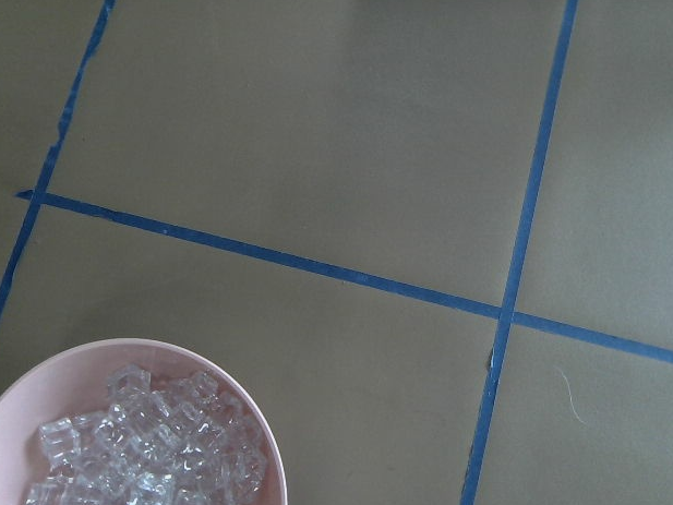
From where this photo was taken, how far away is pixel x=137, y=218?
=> 42.1 centimeters
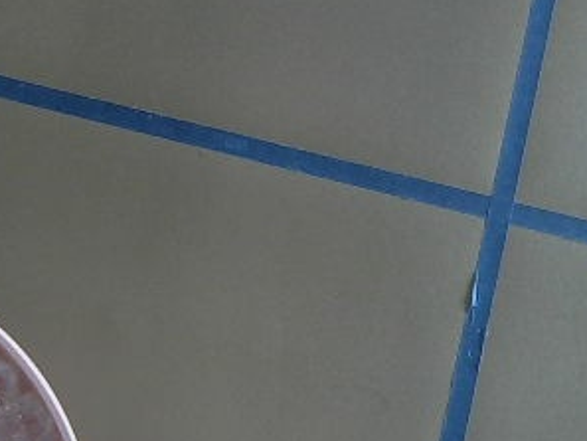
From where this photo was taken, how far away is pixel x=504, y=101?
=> 42.1 centimeters
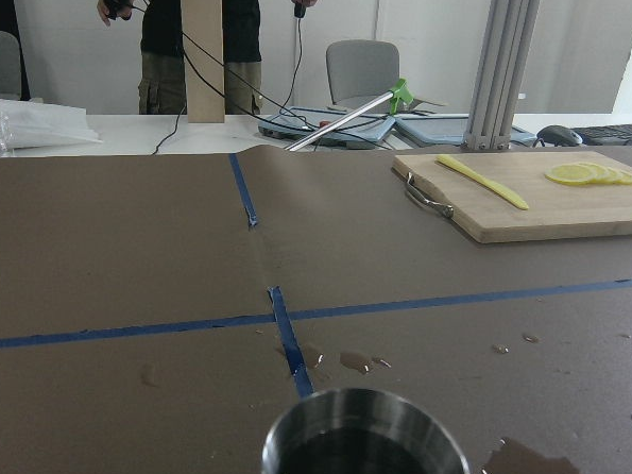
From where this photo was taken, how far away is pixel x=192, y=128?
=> 122.1 centimeters
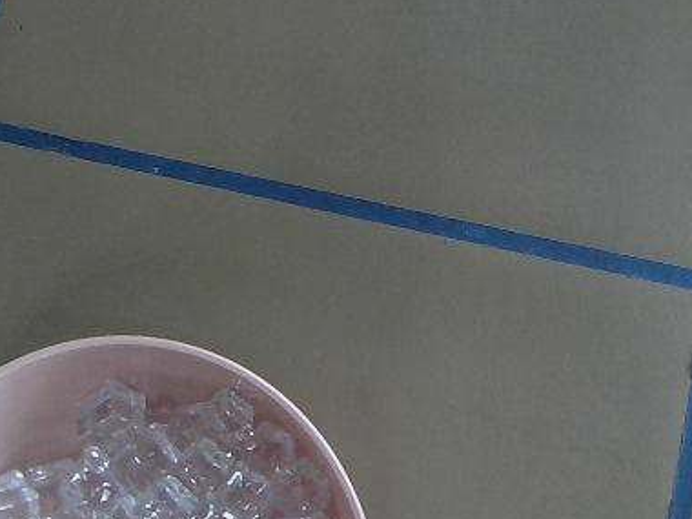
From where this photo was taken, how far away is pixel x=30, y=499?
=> 38.3 centimeters
